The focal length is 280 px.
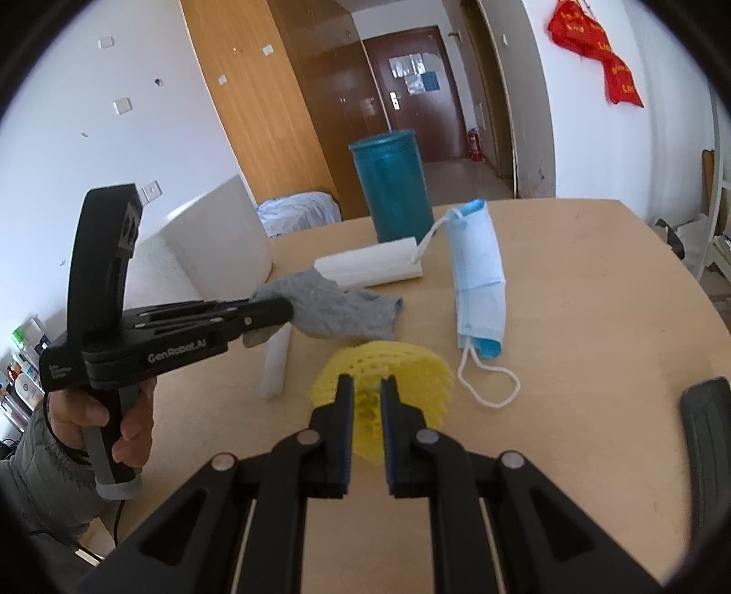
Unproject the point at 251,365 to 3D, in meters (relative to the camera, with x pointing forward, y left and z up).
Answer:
(0.271, 0.119, -0.056)

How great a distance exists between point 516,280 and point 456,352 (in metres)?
0.109

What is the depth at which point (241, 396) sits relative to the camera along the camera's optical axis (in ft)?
0.792

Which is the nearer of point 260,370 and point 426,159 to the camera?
point 260,370

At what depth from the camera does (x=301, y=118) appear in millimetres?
1276

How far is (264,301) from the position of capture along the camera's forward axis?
0.621 feet

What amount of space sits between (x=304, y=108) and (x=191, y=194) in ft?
2.550

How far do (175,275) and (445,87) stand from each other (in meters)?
3.937

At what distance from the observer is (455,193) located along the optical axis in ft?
7.866

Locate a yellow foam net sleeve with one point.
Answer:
[411, 370]

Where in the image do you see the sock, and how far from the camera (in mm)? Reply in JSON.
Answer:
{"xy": [329, 303], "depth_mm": 217}

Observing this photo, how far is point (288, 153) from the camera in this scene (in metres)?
1.439

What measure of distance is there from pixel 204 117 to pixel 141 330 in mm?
1789

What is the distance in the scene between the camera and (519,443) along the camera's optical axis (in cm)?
14.3

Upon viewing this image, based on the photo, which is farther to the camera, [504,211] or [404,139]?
[504,211]

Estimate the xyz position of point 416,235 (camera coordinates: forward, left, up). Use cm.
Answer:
(35.1, -6.6, 9.8)

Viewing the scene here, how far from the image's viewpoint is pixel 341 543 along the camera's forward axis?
126 millimetres

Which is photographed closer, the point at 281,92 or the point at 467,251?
the point at 467,251

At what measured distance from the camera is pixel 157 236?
218 millimetres
